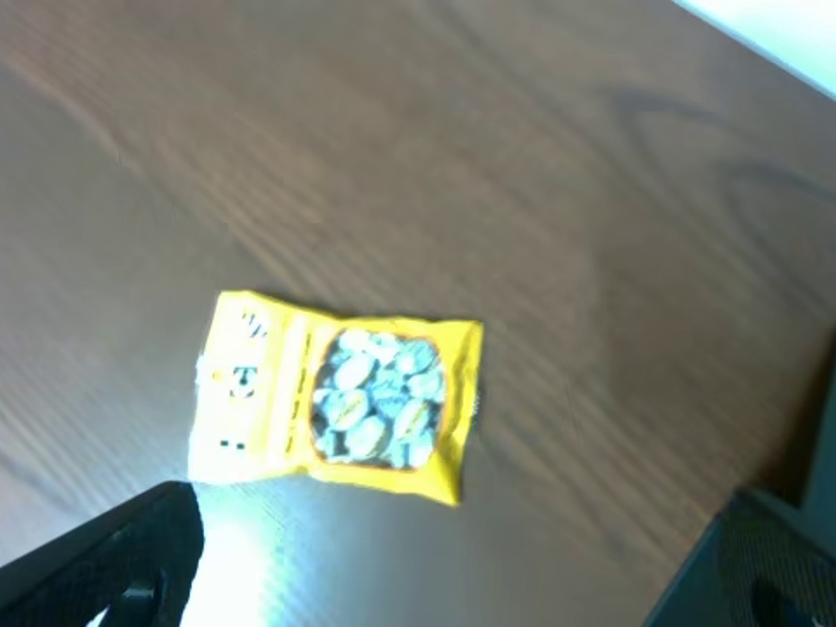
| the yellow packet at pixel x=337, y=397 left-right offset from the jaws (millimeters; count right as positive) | -69 |
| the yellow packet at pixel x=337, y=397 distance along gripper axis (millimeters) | 204 |
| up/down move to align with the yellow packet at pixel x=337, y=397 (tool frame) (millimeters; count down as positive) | 117 |
